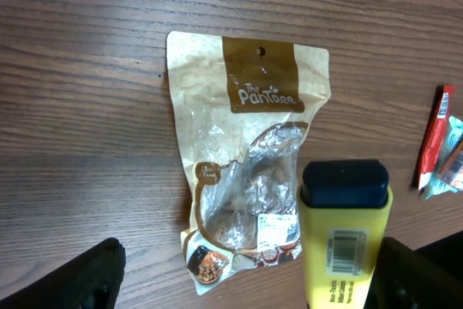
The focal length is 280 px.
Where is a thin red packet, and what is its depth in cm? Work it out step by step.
Location: (436, 127)
Edges: (419, 190), (449, 85)
Size in the image = √((449 − 419)² + (190 − 85)²) = 109 px
Physical size ≈ 14.9 cm
Depth = focal length × physical size ÷ size in the image = 280 × 14.9 ÷ 109 = 38.3 cm
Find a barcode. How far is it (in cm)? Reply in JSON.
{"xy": [444, 101], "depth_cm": 35.6}
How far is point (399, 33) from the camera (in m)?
0.303
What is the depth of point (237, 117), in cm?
22.1
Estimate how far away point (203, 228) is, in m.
0.254
